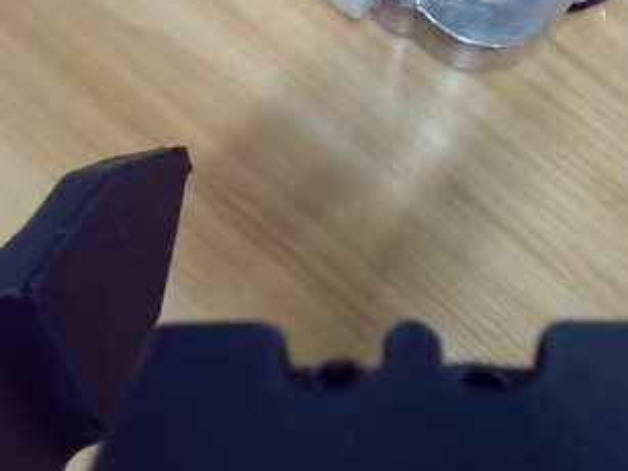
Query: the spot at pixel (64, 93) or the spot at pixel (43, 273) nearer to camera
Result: The spot at pixel (43, 273).
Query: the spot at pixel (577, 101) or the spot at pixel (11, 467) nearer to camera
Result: The spot at pixel (11, 467).
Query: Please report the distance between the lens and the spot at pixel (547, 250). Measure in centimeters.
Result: 24.1 centimetres.
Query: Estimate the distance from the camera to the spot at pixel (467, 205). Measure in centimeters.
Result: 24.5 centimetres.
